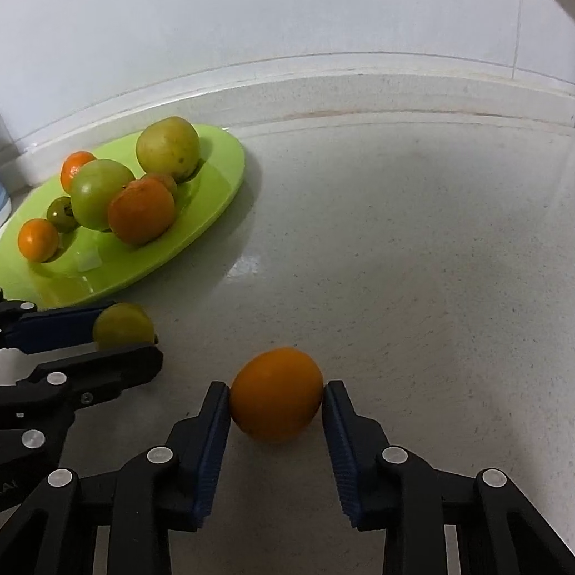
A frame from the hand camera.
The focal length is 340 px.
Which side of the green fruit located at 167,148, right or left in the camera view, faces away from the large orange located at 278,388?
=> left
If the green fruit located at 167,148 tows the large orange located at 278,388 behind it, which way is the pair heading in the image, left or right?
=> left
